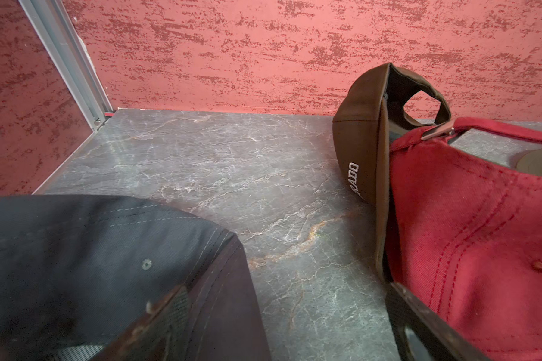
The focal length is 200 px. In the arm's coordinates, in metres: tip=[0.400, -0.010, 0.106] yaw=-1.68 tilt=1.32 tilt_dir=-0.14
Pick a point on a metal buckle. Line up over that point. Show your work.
Metal buckle: pixel (446, 129)
Spot straight below the gripper: (273, 347)
Error right in the picture ~ 0.102 m
Error up in the picture ~ 0.082 m
Picture right, in the arm's axes = (cos(yaw), sin(yaw)) = (cos(-1.68), sin(-1.68)) = (-0.109, -0.994)
Picture up, in the arm's axes = (-sin(yaw), cos(yaw)) = (0.994, -0.109)
Move = error right * picture right + error up * picture up = 0.102 * (-0.109, -0.994) + 0.082 * (0.994, -0.109) = (0.070, -0.110) m
Goal = tip + move = (0.400, -0.010) + (0.070, -0.110) = (0.470, -0.120) m
Distance to move = sqrt(0.070**2 + (-0.110)**2) = 0.130 m
Lined up before moving (within 0.02 m)? 0.130 >= 0.02, so no
